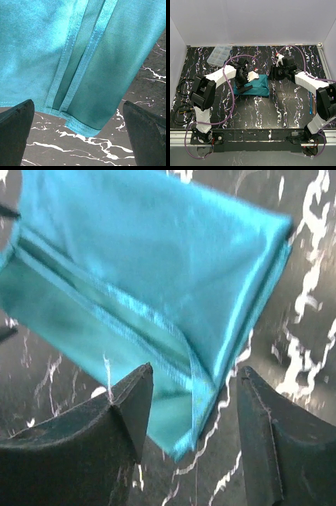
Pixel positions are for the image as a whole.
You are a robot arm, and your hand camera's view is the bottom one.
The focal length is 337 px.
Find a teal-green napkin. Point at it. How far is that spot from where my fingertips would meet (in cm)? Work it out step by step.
Where the fingertips would meet: at (191, 372), depth ≈ 14.9 cm
Teal-green napkin: at (145, 245), depth ≈ 25.4 cm
Forward = object depth − fingertip depth = 25.4 − 14.9 = 10.5 cm
Right of the fingertips ≈ -4.1 cm
Down from the fingertips ≈ -8.4 cm
Straight-line distance = √(forward² + right² + down²) = √(10.5² + (-4.1)² + (-8.4)²) = 14.1 cm
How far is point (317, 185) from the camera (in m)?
0.202
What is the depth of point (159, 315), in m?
0.254
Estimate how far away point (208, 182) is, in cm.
23.0
